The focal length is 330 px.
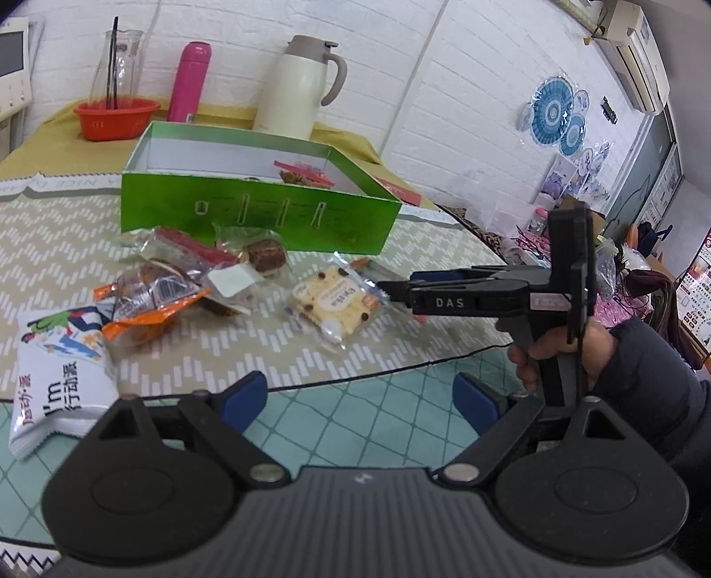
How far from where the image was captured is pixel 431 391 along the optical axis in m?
0.24

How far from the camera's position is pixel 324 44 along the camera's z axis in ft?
1.72

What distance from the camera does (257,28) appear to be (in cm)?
51.2

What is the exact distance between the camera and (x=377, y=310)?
0.28 m

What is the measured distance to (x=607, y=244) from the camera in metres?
1.11

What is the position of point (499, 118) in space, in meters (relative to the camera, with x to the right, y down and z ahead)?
(0.460, -0.609, 0.958)

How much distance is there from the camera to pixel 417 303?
0.24 m

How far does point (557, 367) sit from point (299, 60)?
668mm

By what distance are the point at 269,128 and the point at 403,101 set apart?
0.40 meters

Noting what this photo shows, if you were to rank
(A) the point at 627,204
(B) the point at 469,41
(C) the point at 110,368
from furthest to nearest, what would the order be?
(A) the point at 627,204
(B) the point at 469,41
(C) the point at 110,368

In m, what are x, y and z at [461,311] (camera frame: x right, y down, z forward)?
(0.068, 0.011, 0.228)

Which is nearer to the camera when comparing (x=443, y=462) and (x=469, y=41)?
(x=443, y=462)

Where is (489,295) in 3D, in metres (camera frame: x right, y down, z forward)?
(0.085, -0.001, 0.218)

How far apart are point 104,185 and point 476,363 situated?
1.509 feet

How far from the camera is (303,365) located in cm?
21.5

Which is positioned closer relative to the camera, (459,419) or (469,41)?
(459,419)

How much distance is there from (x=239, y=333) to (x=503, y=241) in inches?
34.84

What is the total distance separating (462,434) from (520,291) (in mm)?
108

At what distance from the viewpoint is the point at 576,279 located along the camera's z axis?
17.7 centimetres

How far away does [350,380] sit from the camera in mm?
220

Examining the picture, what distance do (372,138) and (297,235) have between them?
0.65m

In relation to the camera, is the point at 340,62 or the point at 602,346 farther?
the point at 340,62

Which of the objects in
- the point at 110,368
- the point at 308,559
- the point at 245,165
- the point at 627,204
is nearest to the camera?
the point at 308,559
